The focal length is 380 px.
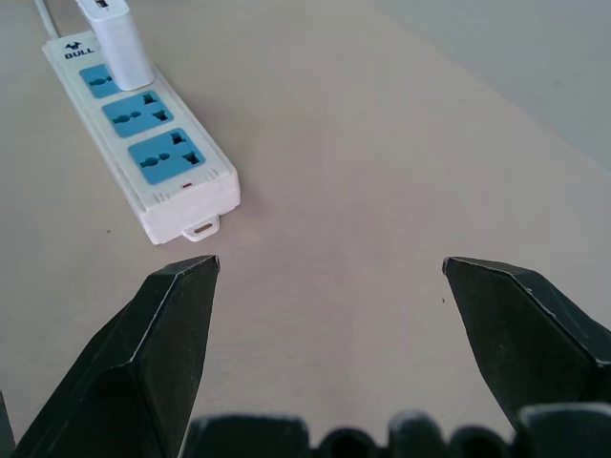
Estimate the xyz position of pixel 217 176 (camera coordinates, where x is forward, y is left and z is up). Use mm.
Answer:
(209, 46, 29)

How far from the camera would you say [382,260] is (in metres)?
0.229

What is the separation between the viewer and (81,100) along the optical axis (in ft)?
0.749

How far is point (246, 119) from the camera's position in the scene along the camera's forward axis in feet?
0.934

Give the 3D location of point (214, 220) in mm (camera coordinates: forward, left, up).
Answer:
(228, 52, 4)

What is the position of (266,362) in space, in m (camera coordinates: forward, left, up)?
(0.190, 0.017, -0.067)

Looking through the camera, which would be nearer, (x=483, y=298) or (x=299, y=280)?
(x=483, y=298)

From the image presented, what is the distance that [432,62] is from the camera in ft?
1.145

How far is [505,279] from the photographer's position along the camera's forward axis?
0.253 ft

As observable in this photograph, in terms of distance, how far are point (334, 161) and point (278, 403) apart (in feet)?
0.535

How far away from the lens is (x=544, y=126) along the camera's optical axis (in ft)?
1.028

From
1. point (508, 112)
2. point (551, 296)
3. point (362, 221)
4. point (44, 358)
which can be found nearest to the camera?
point (551, 296)

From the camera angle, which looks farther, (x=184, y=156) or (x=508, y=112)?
(x=508, y=112)

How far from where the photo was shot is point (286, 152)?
0.271 meters

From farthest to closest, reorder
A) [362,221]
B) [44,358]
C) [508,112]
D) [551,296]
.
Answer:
[508,112] → [362,221] → [44,358] → [551,296]

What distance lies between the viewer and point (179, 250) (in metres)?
0.221

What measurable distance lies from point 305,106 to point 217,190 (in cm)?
12.5

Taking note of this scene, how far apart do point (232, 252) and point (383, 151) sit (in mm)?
137

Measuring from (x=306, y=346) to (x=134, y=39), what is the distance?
0.668ft

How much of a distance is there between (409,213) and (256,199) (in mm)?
101

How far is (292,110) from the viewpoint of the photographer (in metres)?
0.296

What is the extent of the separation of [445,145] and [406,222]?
85mm

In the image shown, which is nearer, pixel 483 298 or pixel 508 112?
pixel 483 298
